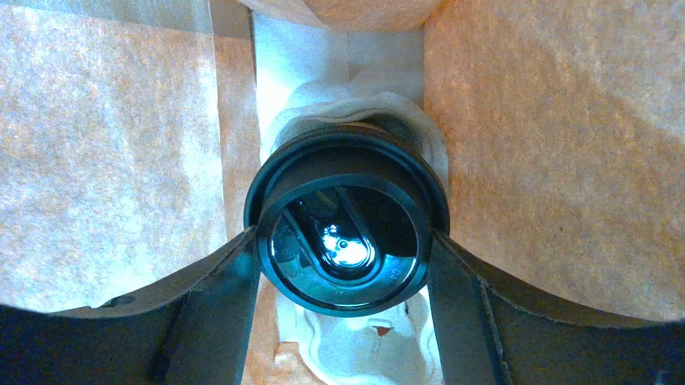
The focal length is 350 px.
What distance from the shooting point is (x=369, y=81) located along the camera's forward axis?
20.7cm

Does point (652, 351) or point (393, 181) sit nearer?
point (652, 351)

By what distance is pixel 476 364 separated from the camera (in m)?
0.091

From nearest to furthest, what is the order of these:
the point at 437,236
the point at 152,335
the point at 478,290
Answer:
the point at 152,335, the point at 478,290, the point at 437,236

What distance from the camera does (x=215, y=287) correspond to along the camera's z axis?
0.094 meters

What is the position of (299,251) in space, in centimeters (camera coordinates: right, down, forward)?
(-1.9, 2.2, 13.9)

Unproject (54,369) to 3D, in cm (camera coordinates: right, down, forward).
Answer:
(-4.0, 2.4, 4.7)

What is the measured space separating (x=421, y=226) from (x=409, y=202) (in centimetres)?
1.2

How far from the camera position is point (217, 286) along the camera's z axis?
9.4 cm

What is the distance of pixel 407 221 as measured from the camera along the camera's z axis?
13.2 centimetres

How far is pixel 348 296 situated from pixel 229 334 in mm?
53

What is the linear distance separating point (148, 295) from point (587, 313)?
0.307 feet

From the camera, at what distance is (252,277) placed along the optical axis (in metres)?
0.130

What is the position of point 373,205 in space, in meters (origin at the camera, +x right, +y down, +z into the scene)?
(0.010, 0.004, 0.133)

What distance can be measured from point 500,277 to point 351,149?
69 mm

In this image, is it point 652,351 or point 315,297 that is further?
point 315,297

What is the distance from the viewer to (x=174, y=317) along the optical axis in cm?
7.2

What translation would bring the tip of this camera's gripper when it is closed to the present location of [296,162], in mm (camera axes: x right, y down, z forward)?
(-19, -32, -13)

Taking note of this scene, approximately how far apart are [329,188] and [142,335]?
8.0cm

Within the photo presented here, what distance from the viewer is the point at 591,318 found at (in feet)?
0.197

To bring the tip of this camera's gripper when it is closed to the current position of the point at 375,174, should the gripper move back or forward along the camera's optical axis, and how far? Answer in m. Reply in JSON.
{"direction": "back", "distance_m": 0.028}

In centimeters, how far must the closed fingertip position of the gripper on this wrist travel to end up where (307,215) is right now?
2.3

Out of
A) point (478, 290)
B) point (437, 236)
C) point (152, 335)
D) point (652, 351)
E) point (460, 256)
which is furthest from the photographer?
point (437, 236)

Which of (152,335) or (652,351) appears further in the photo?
(152,335)

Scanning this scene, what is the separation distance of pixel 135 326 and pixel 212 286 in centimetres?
3.2

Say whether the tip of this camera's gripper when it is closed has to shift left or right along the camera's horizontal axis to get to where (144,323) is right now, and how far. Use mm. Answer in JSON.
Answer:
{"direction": "left", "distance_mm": 35}

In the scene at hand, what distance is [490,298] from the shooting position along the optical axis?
84 mm
